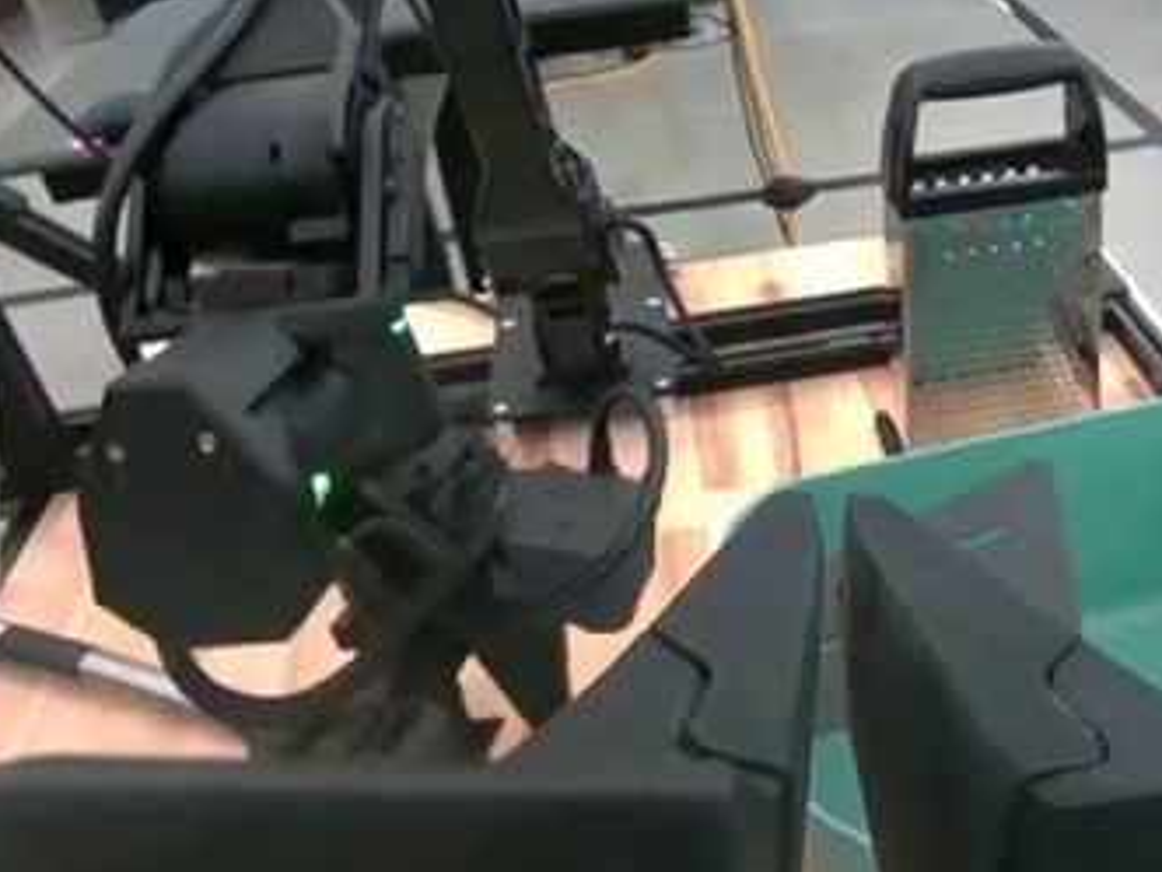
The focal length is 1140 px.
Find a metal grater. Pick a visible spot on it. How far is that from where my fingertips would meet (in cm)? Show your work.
Where the fingertips would meet: at (845, 543), depth ~ 10.9 cm
Metal grater: at (992, 204), depth ~ 59.0 cm
Ahead = object depth - fingertip depth = 59.0 - 10.9 = 48.1 cm
Right of the fingertips ~ 12.3 cm
Down from the fingertips ~ -9.4 cm
Straight-line distance = sqrt(ahead**2 + right**2 + down**2) = sqrt(48.1**2 + 12.3**2 + (-9.4)**2) = 50.5 cm
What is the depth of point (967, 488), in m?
0.527
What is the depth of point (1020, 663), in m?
0.071
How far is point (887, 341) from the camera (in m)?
0.773
